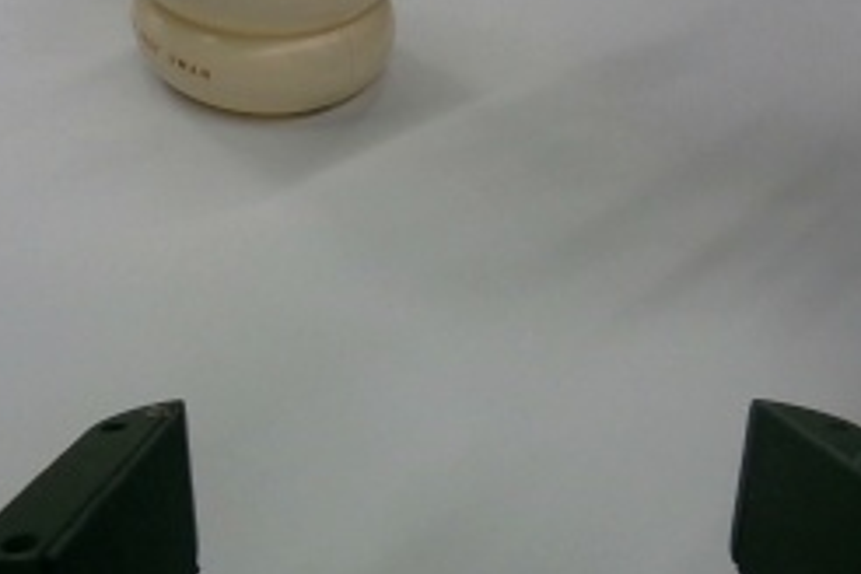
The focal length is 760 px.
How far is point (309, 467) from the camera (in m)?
0.207
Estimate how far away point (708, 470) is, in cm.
22.0
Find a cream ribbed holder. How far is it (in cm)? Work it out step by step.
Pixel: (264, 40)
Edges: (141, 43), (390, 43)
Apparent size = 390 - 141 = 249 px
True size ~ 9.4 cm
Depth = focal length * true size / apparent size = 760 * 9.4 / 249 = 28.7 cm
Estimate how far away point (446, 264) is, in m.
0.261
